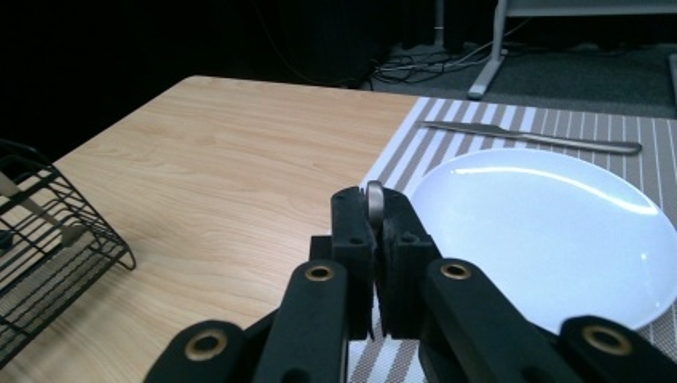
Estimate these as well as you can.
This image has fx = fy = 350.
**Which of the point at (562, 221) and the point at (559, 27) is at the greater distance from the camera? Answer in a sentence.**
The point at (559, 27) sits farther back.

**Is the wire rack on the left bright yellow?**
No, the wire rack on the left is black.

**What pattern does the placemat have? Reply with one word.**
Stripes

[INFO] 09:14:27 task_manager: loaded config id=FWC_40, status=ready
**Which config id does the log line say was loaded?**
FWC_40

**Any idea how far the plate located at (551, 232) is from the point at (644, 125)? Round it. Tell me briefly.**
Close to 20 cm.

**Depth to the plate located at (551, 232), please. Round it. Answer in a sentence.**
That's 29 cm.

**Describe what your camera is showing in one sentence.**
My black gripper is over a light wood table, with a white plate and a knife on a placemat to the right and a black wire rack at the left edge.

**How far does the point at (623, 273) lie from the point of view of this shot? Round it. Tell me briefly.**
26 cm or so.

